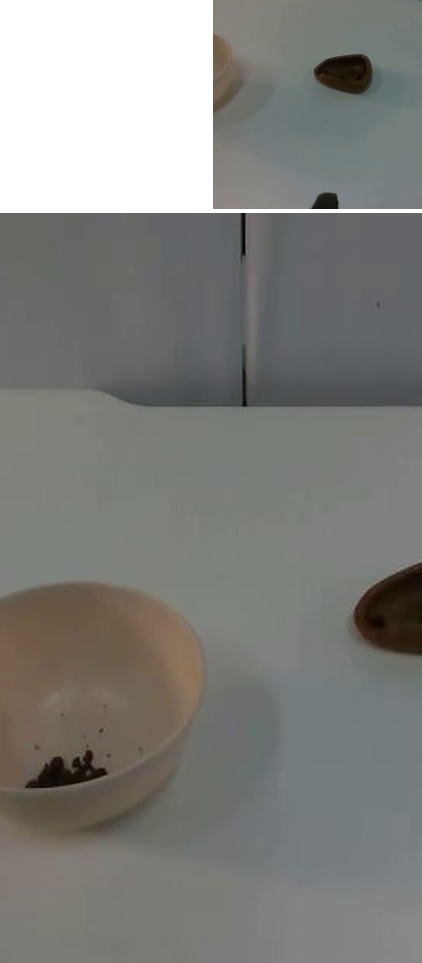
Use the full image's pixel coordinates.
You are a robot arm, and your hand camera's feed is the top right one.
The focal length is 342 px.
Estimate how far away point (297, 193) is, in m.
0.433
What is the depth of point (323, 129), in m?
0.500
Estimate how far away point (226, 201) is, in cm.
42.8
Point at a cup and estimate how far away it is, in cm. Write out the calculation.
Pixel: (344, 72)
Opposite edges: (314, 74), (372, 74)
Apparent span = 372 − 314 = 58 px
Real span ≈ 9.4 cm
Distance = focal length × real span ÷ apparent span = 342 × 9.4 ÷ 58 = 55.4 cm
